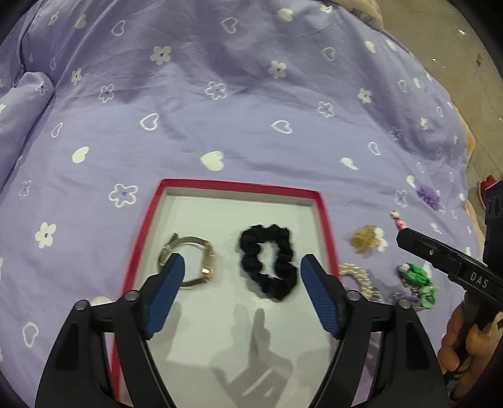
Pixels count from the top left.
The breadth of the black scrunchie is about 5 cm.
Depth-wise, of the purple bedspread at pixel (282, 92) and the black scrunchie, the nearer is the black scrunchie.
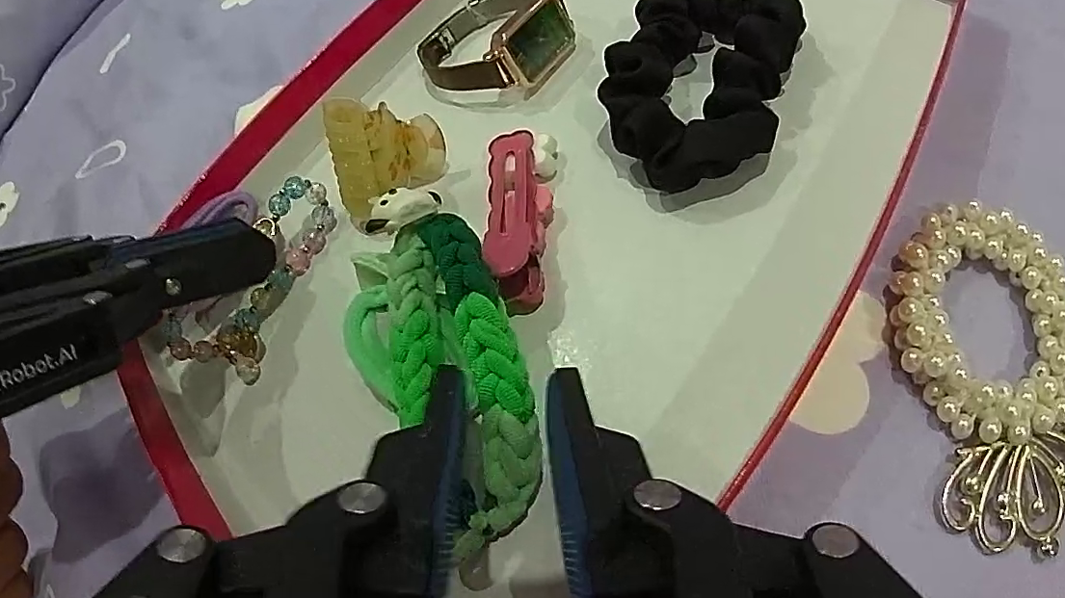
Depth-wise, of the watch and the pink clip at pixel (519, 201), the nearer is the pink clip.
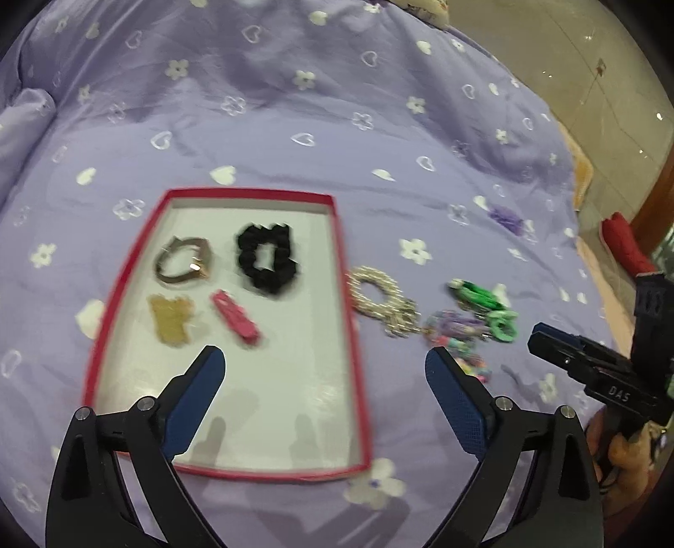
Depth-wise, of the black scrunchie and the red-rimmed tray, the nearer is the red-rimmed tray.
